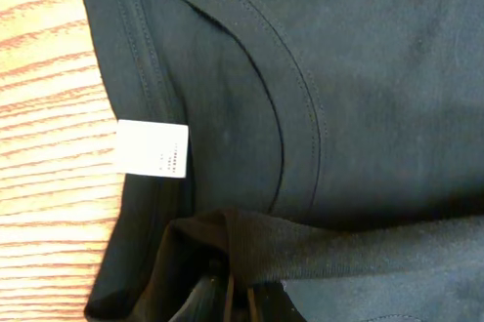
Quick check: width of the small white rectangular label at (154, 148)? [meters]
Around 0.035 meters, I'd say.
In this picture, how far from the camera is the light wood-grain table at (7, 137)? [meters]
Maybe 0.156 meters.
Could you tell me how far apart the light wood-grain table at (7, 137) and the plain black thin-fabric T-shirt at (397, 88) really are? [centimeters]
20.2 centimeters
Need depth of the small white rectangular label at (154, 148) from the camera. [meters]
0.158 meters.
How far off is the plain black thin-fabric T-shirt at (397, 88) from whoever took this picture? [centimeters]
It's about 17.0 centimeters away.
